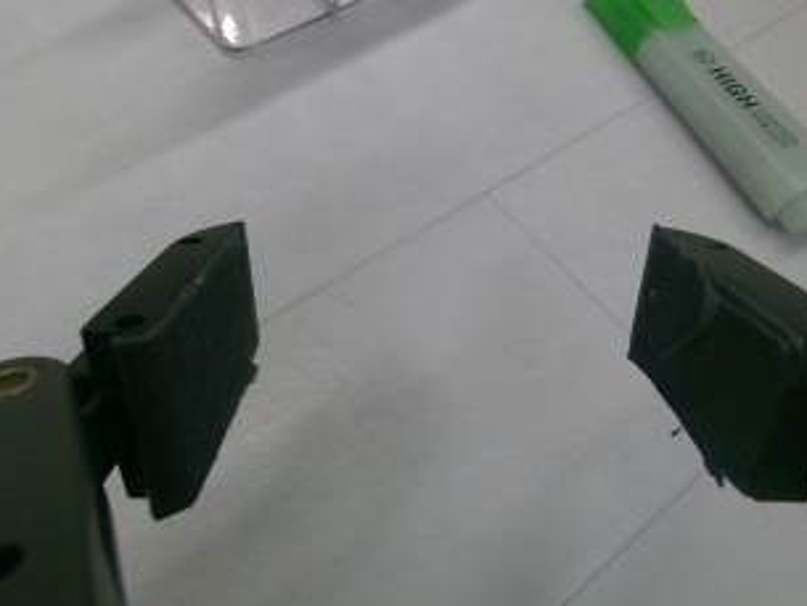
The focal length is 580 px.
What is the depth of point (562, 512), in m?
0.126
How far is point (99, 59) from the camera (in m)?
0.191
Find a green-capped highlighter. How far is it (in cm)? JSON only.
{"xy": [787, 170], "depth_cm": 16.0}
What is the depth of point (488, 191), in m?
0.170
